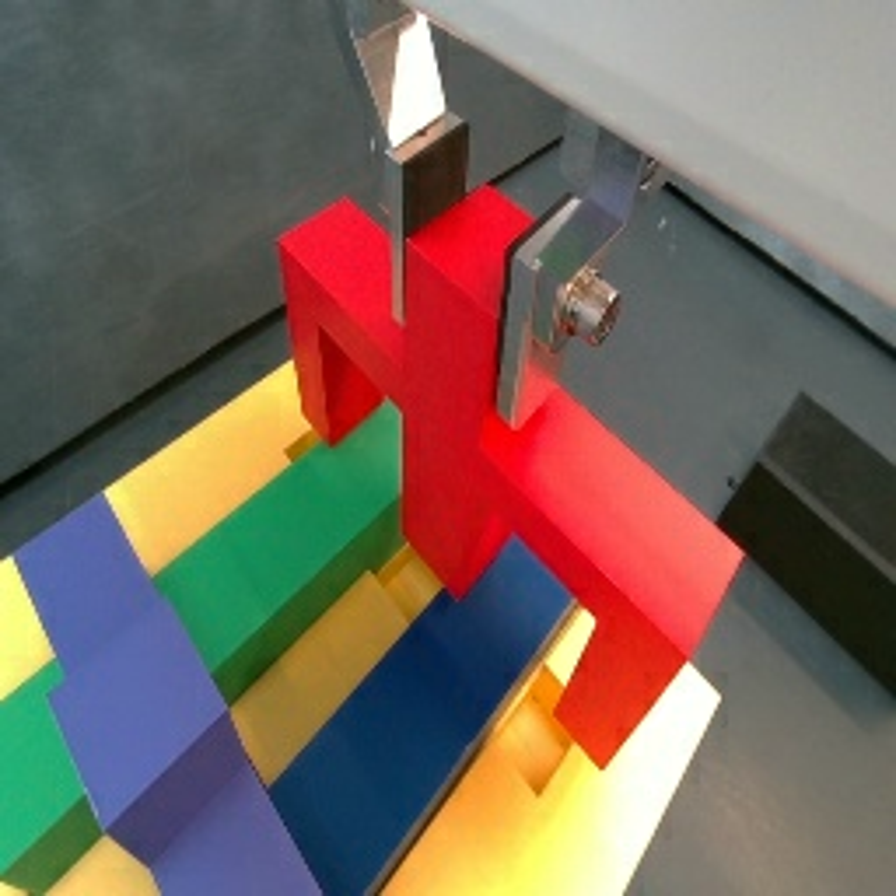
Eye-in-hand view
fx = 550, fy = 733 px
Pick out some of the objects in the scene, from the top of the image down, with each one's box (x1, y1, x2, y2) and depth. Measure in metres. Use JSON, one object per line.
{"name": "yellow base board", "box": [0, 364, 718, 896], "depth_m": 0.197}
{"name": "black block", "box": [721, 396, 896, 693], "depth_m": 0.288}
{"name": "green block", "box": [154, 406, 402, 704], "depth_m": 0.200}
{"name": "blue block", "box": [14, 497, 158, 672], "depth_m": 0.174}
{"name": "blue block", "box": [270, 542, 570, 896], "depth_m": 0.171}
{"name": "purple block", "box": [52, 598, 245, 864], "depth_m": 0.127}
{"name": "green block", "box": [0, 662, 102, 892], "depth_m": 0.156}
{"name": "purple block", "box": [154, 763, 322, 896], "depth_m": 0.144}

